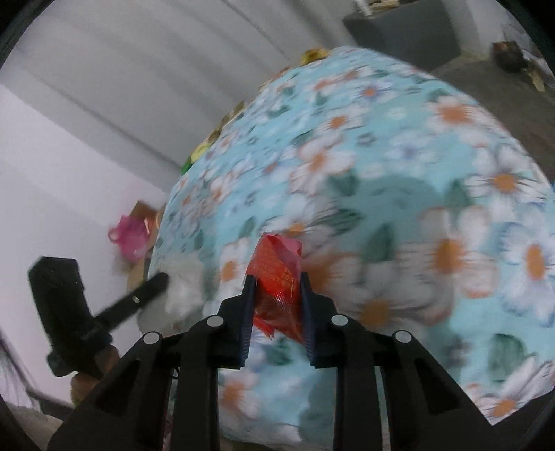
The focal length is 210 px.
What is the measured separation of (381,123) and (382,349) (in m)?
0.180

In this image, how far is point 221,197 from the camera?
0.971 ft

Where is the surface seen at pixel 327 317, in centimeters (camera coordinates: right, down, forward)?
(2.1, 3.6, 8.1)

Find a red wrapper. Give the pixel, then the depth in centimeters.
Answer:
(278, 280), 11.0 centimeters

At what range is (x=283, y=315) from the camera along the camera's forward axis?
0.107m

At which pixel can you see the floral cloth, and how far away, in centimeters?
(399, 156), 13.6 centimeters

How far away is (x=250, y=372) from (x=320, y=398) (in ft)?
0.199

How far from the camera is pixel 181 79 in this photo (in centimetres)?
80.3

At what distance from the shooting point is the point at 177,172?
1.221 m

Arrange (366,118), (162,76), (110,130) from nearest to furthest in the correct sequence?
1. (366,118)
2. (162,76)
3. (110,130)

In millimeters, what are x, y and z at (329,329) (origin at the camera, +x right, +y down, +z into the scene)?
(21, 39, 74)

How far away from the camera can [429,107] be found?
5.09 inches

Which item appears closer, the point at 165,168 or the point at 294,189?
the point at 294,189

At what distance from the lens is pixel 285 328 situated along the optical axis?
114 mm

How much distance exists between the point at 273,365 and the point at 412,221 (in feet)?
0.435

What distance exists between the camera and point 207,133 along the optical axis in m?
1.081

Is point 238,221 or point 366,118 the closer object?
point 366,118

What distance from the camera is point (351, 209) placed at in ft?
0.483

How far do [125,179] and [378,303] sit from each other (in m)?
1.302
